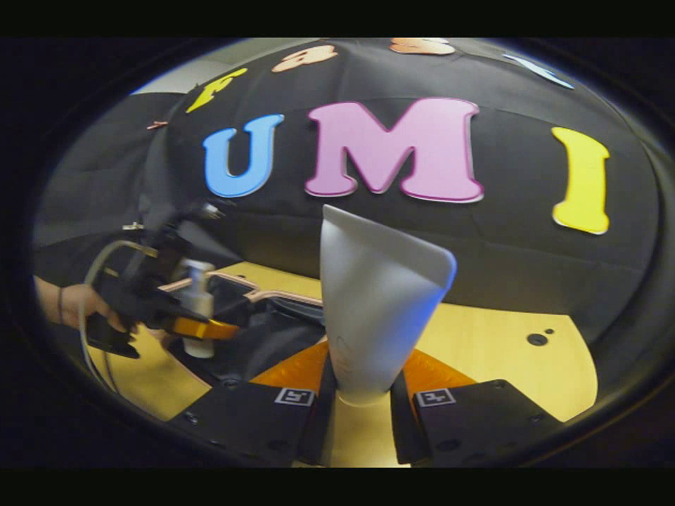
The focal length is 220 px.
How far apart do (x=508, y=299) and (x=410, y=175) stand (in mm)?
384

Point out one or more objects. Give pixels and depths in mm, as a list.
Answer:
- white squeeze tube (375, 310): 63 mm

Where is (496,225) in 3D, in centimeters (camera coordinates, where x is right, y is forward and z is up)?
(29.7, 31.6, 6.9)

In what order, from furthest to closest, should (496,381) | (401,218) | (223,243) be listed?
(223,243)
(401,218)
(496,381)

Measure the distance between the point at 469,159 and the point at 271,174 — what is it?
0.482 meters

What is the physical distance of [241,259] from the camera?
2.492ft

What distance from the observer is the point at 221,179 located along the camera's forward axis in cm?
55.4

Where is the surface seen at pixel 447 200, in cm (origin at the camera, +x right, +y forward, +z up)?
(20.1, 34.7, 11.6)

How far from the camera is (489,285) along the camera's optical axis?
0.372 m

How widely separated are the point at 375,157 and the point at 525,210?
321mm

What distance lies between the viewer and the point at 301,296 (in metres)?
0.453

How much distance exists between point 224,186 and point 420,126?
57.5 centimetres

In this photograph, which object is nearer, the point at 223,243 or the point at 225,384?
the point at 225,384

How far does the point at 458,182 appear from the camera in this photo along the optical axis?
0.320m

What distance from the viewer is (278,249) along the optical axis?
65.8 cm

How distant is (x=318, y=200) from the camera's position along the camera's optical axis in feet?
1.624

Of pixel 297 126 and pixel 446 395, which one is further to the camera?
pixel 297 126

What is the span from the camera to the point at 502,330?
1.044 feet
